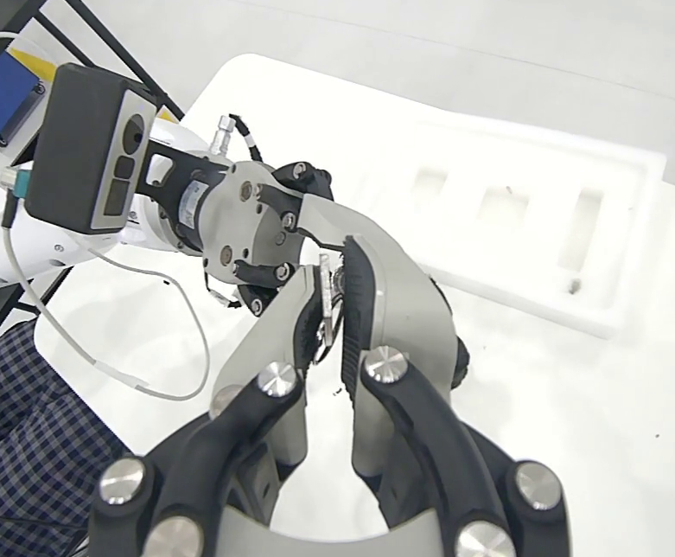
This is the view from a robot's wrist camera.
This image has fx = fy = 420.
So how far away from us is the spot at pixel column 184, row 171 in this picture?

10.8 inches

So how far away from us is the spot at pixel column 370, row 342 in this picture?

4.1 inches

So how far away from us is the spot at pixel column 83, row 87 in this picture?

6.7 inches

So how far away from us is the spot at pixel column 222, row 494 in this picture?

2.7 inches

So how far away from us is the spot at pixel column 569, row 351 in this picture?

16.7 inches

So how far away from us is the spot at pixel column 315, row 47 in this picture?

58.4 inches

